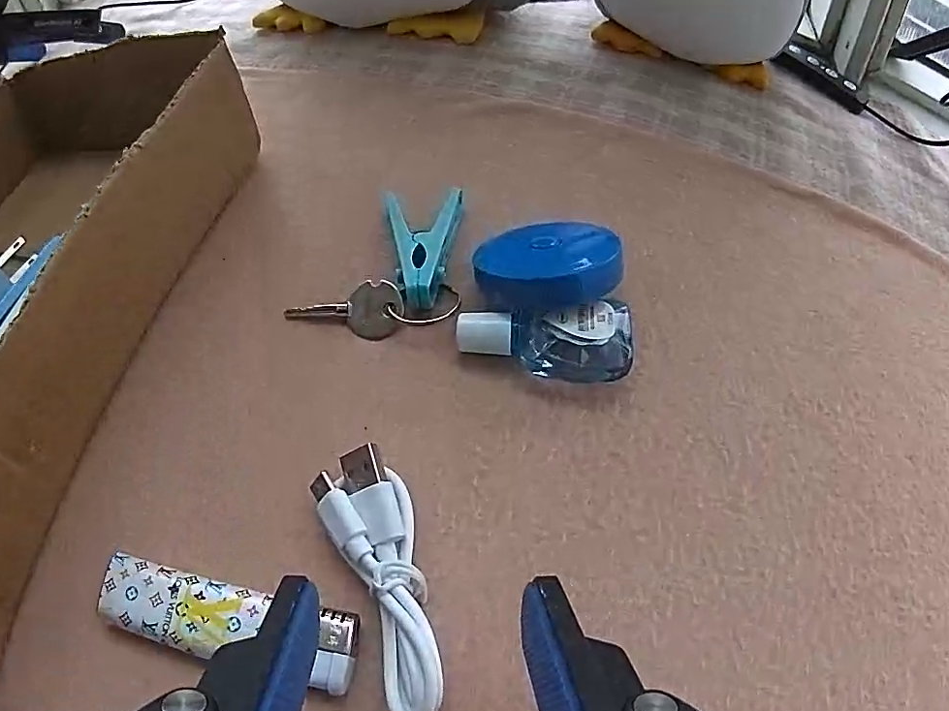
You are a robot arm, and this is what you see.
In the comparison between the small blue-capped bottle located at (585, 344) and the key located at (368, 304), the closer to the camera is the small blue-capped bottle.
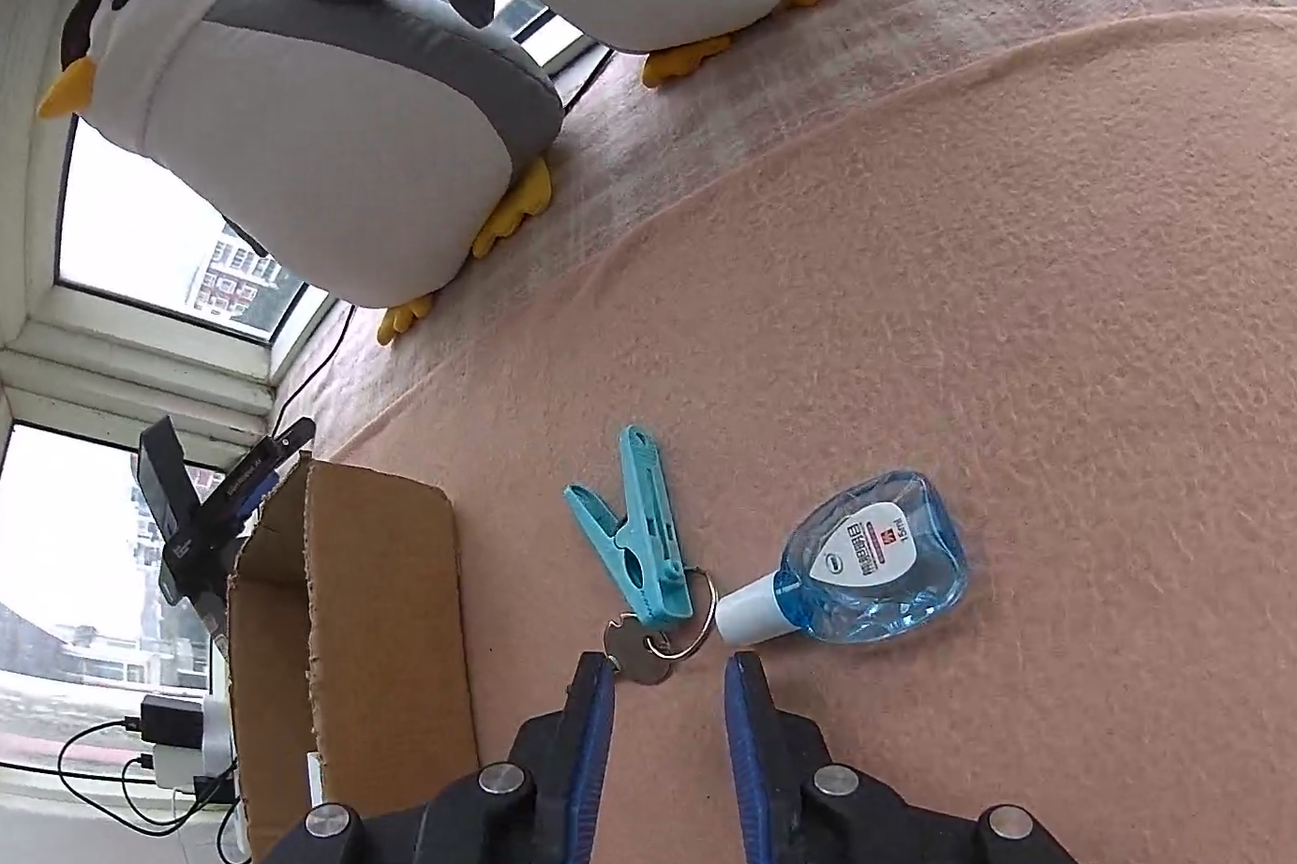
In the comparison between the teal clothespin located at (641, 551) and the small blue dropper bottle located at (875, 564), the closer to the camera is the small blue dropper bottle.
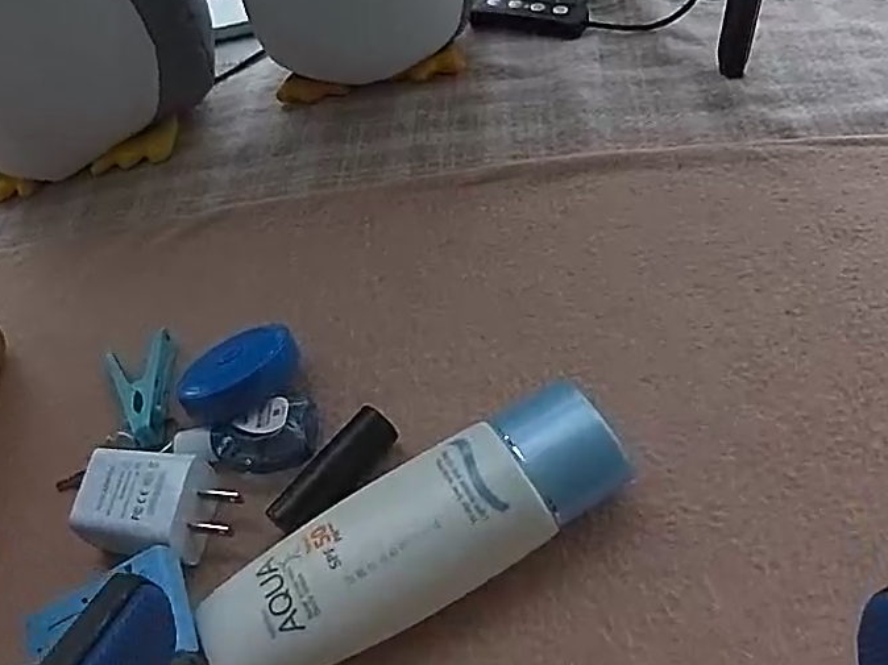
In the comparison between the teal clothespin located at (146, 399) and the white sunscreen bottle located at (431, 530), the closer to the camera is the white sunscreen bottle.
